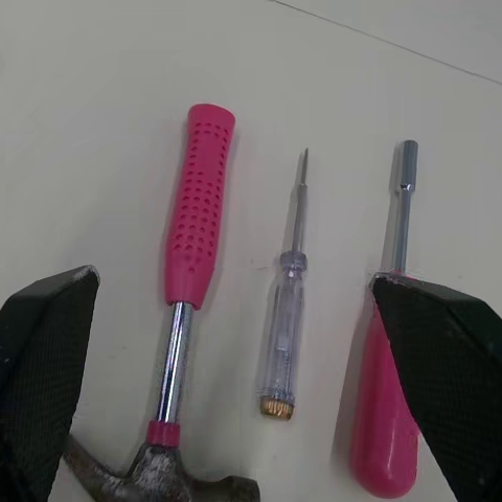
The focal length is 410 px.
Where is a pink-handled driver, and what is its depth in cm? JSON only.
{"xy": [198, 206], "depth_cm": 17.7}
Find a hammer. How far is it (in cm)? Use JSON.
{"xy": [156, 478], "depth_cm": 13.5}
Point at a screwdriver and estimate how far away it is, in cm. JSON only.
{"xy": [276, 402], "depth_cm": 16.1}
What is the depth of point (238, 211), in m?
0.194
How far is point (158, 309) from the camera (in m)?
0.171
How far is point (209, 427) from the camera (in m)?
0.156
